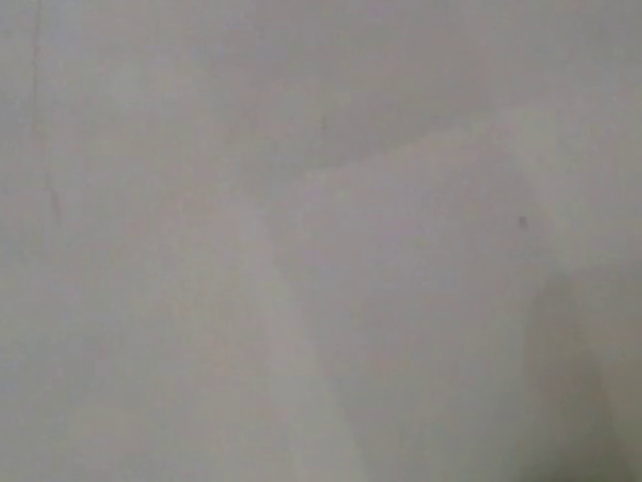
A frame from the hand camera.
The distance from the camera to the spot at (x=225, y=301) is 0.176 metres.
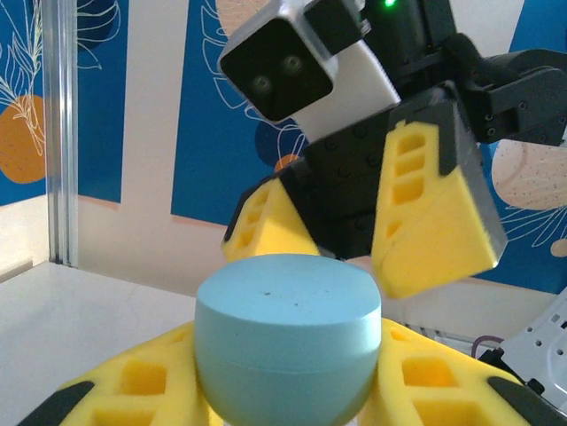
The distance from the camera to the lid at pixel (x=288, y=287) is 0.077 metres.
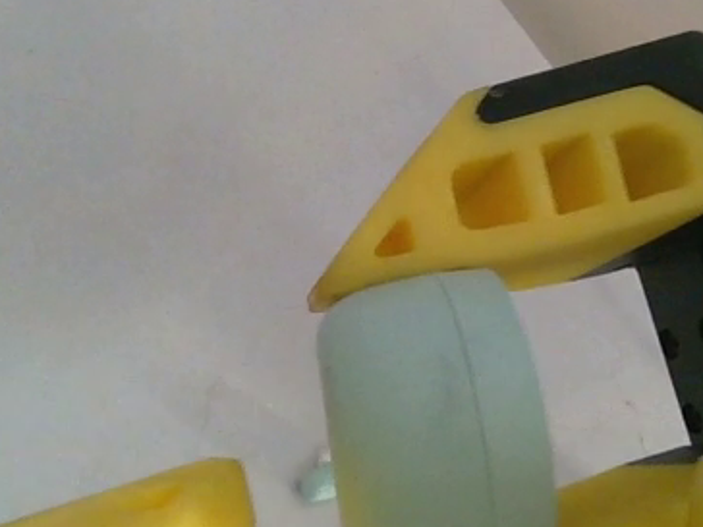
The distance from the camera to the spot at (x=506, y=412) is 0.090 metres.
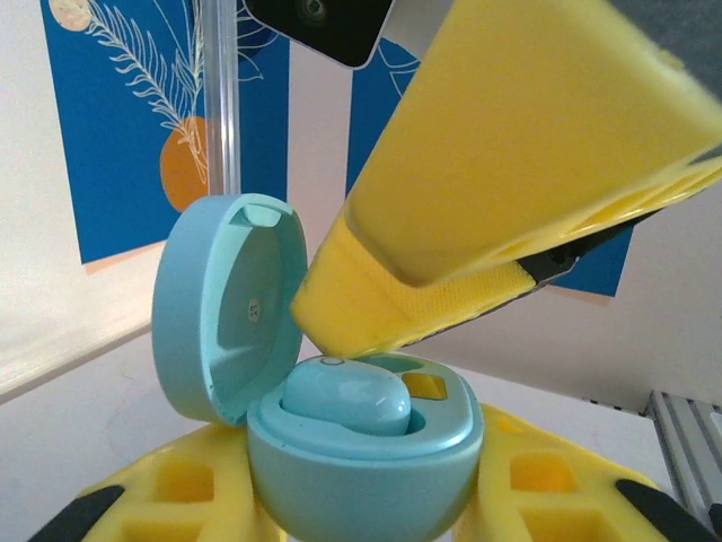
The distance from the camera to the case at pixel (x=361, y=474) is 0.056 metres.
